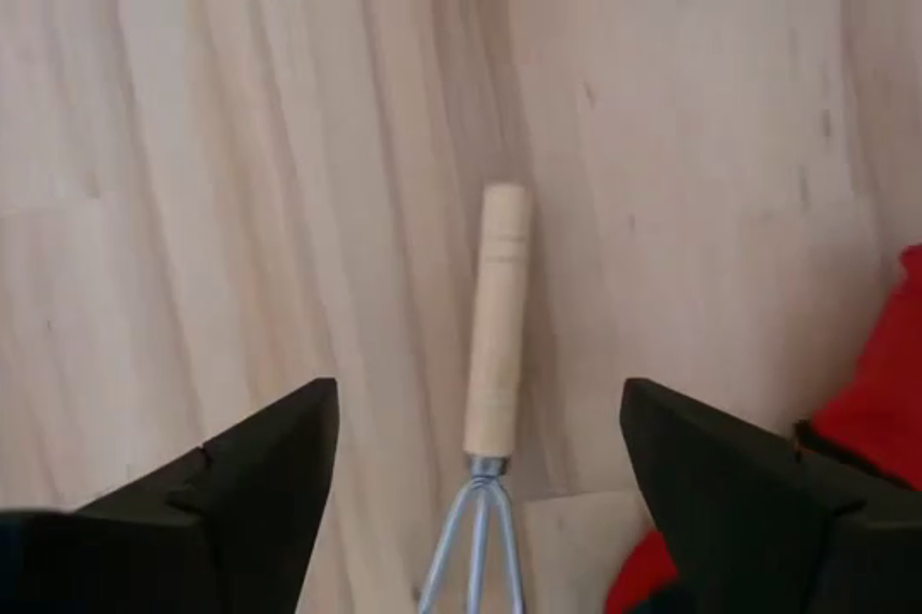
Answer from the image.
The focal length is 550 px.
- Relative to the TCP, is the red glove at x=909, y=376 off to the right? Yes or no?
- Yes
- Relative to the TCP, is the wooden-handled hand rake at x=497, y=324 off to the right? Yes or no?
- Yes
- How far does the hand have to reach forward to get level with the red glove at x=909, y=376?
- Around 43 mm to go.
